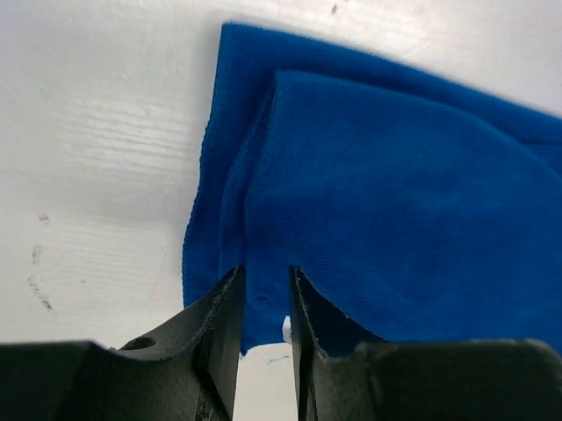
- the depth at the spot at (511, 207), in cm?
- Somewhere near 18.9 cm.
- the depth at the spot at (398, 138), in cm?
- Somewhere near 16.3 cm.
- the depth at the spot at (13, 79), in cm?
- Somewhere near 13.7 cm.
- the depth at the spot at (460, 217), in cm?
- Somewhere near 18.9 cm.
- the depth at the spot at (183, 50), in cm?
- Somewhere near 14.1 cm.
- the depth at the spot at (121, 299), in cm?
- Somewhere near 19.2 cm.
